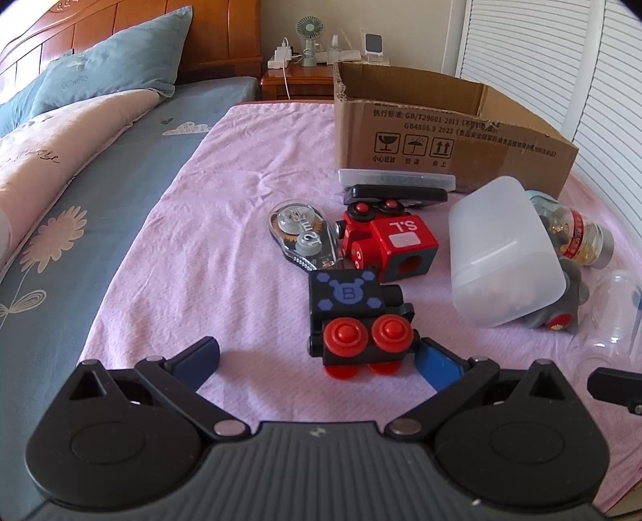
When the point at [162, 247] and the point at [562, 285] are compared by distance to the camera, the closer is the point at [562, 285].
The estimated depth of the black toy train at [357, 321] from the camera is 12 cm.
Relative to the camera, the point at [371, 75] sits at a depth of 37 cm.
The point at [354, 355] appears at a camera distance of 12 cm.
In this image, the depth of the point at [109, 325] is roughly 15 cm.
The point at [83, 191] is at a depth of 41 cm.
From the lens, the point at [385, 209] is about 18 cm away.
